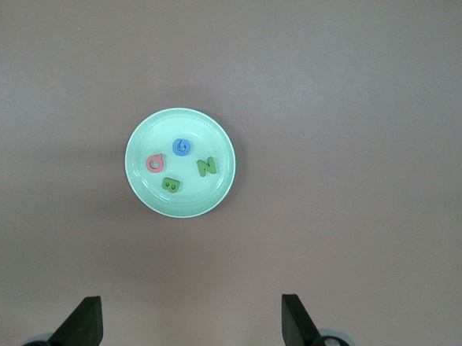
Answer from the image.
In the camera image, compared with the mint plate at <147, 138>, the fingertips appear lower.
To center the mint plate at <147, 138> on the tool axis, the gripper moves 0.102 m left and 0.107 m up.
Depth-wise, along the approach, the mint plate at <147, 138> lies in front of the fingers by 0.403 m.
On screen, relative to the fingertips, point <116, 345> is lower.
